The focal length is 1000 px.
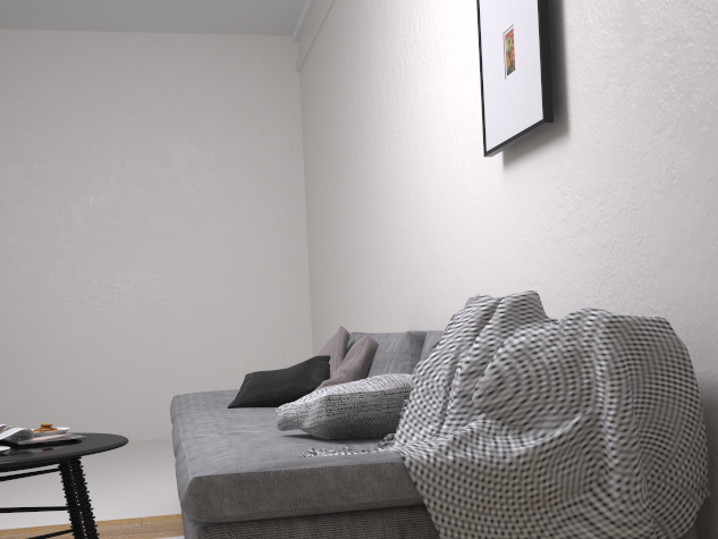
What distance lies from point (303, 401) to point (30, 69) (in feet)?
19.4

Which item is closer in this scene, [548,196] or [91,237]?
[548,196]

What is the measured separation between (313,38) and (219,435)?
181 inches

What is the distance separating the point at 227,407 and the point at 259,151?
4316 millimetres

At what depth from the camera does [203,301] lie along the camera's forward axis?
26.6 ft

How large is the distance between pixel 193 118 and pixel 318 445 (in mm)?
5922

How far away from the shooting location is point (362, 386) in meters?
2.77

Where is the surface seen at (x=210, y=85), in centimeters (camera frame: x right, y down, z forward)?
(-119, -147, 824)

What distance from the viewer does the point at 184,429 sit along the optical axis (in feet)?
12.2

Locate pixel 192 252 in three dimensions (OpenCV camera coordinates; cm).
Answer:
(-133, -13, 812)

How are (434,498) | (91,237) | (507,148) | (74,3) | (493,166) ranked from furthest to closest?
1. (91,237)
2. (74,3)
3. (493,166)
4. (507,148)
5. (434,498)

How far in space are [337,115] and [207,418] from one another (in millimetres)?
3280

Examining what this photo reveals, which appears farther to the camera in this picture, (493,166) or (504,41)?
(493,166)

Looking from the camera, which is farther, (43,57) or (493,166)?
(43,57)

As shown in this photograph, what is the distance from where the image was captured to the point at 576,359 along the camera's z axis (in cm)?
212

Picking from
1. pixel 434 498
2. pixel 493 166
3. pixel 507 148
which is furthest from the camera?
pixel 493 166

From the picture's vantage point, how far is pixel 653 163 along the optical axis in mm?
2458

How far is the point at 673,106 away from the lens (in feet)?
7.75

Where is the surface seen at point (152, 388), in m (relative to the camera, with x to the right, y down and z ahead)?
(-1.63, 0.94, 7.98)

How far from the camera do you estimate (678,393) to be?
2.11 metres

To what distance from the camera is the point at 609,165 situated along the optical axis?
2.70 m

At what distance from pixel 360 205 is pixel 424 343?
271cm

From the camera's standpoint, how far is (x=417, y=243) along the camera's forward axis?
476cm
